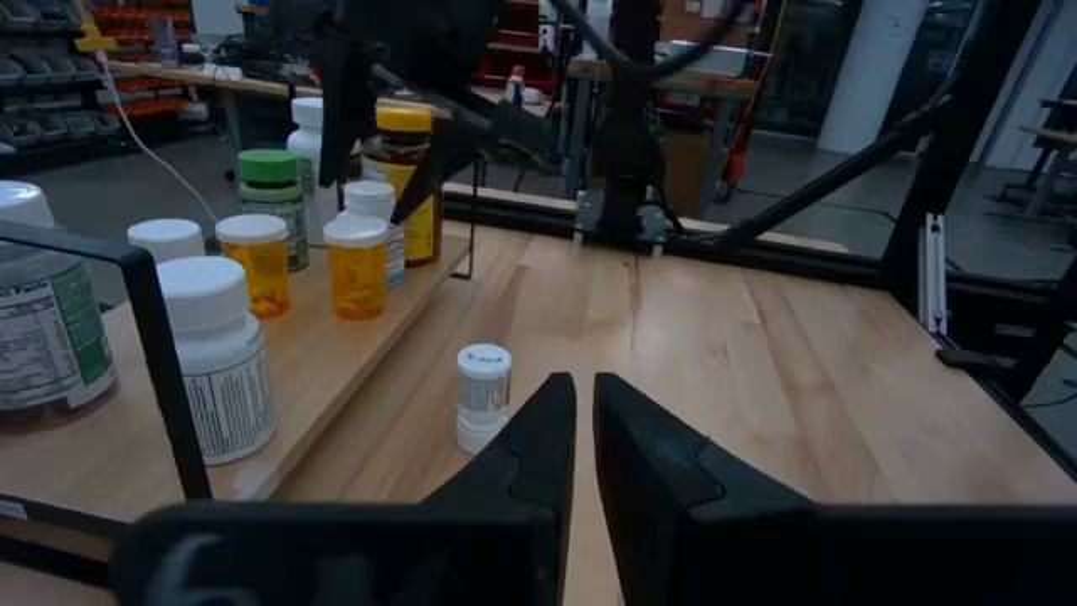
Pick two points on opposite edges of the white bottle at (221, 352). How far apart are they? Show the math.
Physical size ≈ 10.2 cm
Edges: (198, 257), (246, 455)
Size in pixels = √((246 − 198)² + (455 − 257)²) = 204 px
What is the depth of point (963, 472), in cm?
39.9
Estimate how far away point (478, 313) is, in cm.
53.7
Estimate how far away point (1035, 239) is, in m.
3.288
